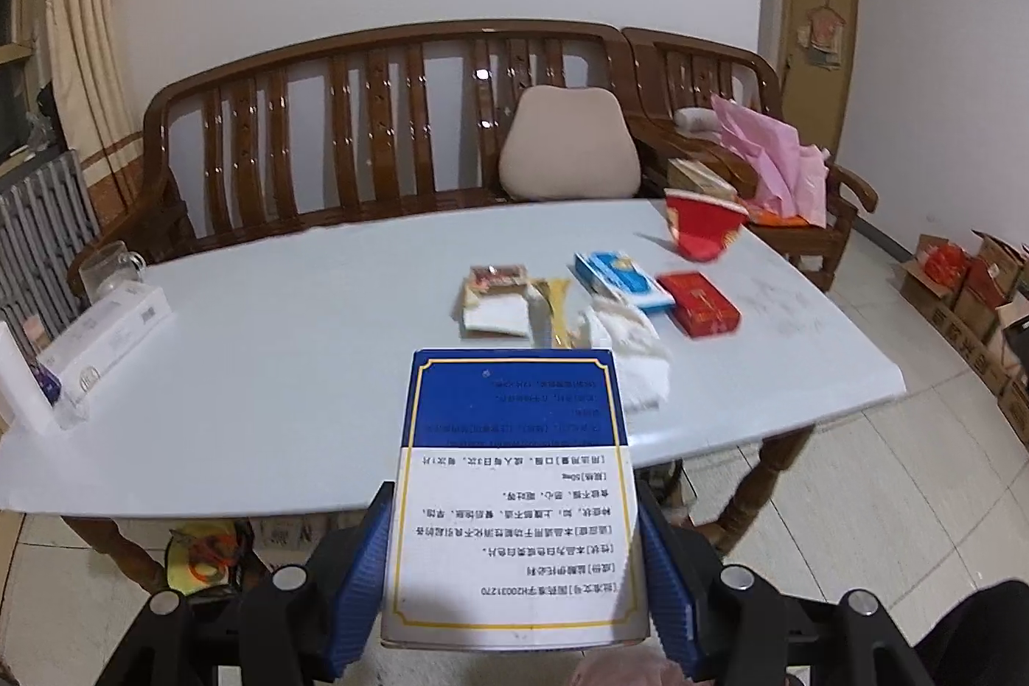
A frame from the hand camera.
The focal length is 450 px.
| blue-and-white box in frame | 1 |
